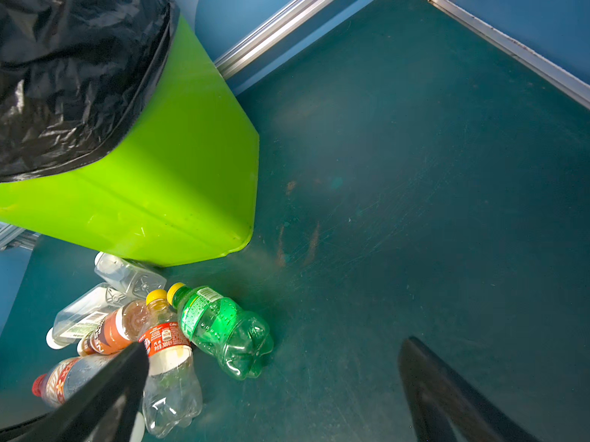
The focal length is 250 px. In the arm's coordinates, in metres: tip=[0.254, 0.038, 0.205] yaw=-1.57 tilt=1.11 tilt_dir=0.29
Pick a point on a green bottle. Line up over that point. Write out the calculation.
Green bottle: pixel (226, 331)
Going straight down, the gripper lands at: (364, 367)
Error right in the picture ≈ -0.123 m
Error up in the picture ≈ 0.032 m
Picture right, in the arm's axes = (cos(yaw), sin(yaw)) = (cos(-1.57), sin(-1.57)) = (0.001, -1.000)
Picture up, in the arm's axes = (-sin(yaw), cos(yaw)) = (1.000, 0.001)
Move = error right * picture right + error up * picture up = -0.123 * (0.001, -1.000) + 0.032 * (1.000, 0.001) = (0.032, 0.123) m
New position = tip + move = (0.254, 0.038) + (0.032, 0.123) = (0.286, 0.161) m
Distance to move = sqrt(0.032^2 + 0.123^2) = 0.127 m
Lined up before moving (within 0.02 m)? 0.127 >= 0.02, so no
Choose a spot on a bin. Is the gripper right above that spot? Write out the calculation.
Bin: pixel (158, 205)
Going straight down, the gripper lands at: (364, 367)
Error right in the picture ≈ -0.151 m
Error up in the picture ≈ 0.138 m
Picture right, in the arm's axes = (cos(yaw), sin(yaw)) = (cos(-1.57), sin(-1.57)) = (0.001, -1.000)
Picture up, in the arm's axes = (-sin(yaw), cos(yaw)) = (1.000, 0.001)
Move = error right * picture right + error up * picture up = -0.151 * (0.001, -1.000) + 0.138 * (1.000, 0.001) = (0.138, 0.151) m
New position = tip + move = (0.254, 0.038) + (0.138, 0.151) = (0.392, 0.189) m
Distance to move = sqrt(0.138^2 + 0.151^2) = 0.205 m
Lined up (within 0.02 m)? 0.205 >= 0.02, so no
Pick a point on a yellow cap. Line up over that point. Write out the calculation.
Yellow cap: pixel (156, 294)
Going straight down, the gripper lands at: (364, 367)
Error right in the picture ≈ -0.266 m
Error up in the picture ≈ 0.091 m
Picture right, in the arm's axes = (cos(yaw), sin(yaw)) = (cos(-1.57), sin(-1.57)) = (0.001, -1.000)
Picture up, in the arm's axes = (-sin(yaw), cos(yaw)) = (1.000, 0.001)
Move = error right * picture right + error up * picture up = -0.266 * (0.001, -1.000) + 0.091 * (1.000, 0.001) = (0.091, 0.266) m
New position = tip + move = (0.254, 0.038) + (0.091, 0.266) = (0.345, 0.304) m
Distance to move = sqrt(0.091^2 + 0.266^2) = 0.281 m
Lined up before moving (within 0.02 m)? 0.281 >= 0.02, so no
